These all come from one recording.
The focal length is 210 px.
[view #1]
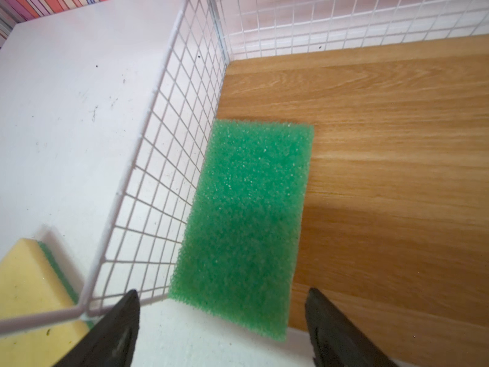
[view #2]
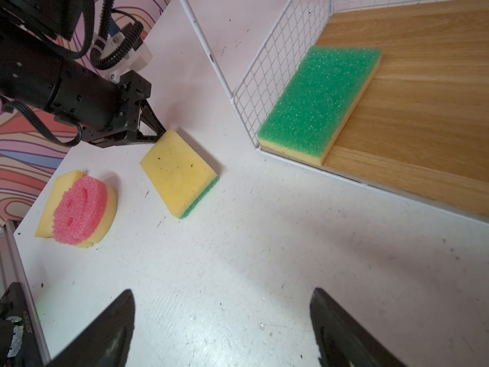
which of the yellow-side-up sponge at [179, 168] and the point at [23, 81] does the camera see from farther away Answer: the yellow-side-up sponge at [179, 168]
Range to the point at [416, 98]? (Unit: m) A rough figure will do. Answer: about 0.20 m
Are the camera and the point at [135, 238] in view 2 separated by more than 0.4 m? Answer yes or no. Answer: no
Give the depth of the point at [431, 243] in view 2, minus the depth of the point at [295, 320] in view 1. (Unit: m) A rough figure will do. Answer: 0.04 m
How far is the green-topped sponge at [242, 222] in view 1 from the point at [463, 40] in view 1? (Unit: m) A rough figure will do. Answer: about 0.19 m
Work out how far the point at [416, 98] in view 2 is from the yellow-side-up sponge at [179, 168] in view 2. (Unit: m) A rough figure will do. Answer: about 0.25 m
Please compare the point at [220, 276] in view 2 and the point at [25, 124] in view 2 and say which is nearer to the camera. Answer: the point at [220, 276] in view 2
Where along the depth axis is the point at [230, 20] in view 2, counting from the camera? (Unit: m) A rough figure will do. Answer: about 0.39 m
